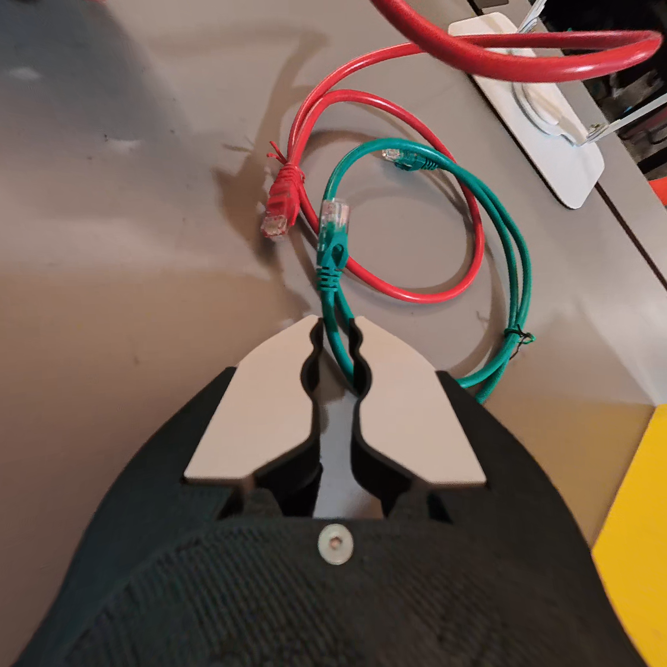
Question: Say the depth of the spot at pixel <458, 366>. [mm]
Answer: 192

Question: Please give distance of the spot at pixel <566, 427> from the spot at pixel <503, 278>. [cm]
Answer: 12.1

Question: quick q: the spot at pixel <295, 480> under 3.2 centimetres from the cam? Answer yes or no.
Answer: No

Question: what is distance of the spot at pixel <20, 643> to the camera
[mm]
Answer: 90

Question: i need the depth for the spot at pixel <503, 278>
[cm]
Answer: 23.5

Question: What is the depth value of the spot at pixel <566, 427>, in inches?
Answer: 8.7

